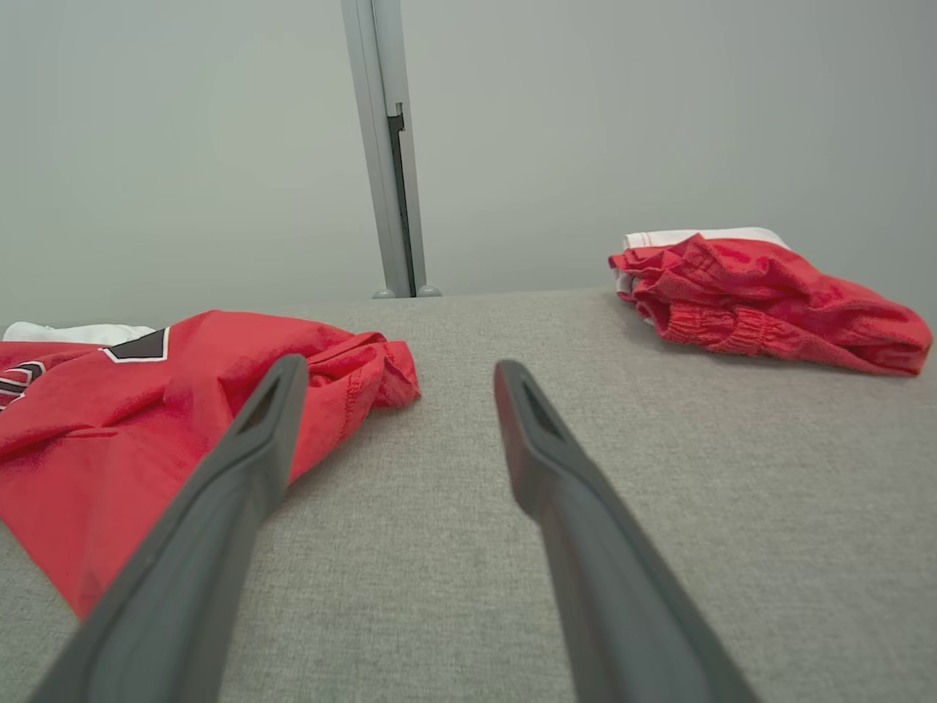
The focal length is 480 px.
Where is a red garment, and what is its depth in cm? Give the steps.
Location: (732, 294)
Edges: (763, 354), (778, 246)
Span in pixels = sqrt((778 - 763)^2 + (354 - 246)^2) = 109 px
Actual span ≈ 6.3 cm
Distance = focal length * actual span / span in pixels = 480 * 6.3 / 109 = 27.7 cm
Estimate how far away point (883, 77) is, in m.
0.50
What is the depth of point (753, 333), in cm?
26.9
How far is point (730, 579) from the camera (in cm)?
17.5
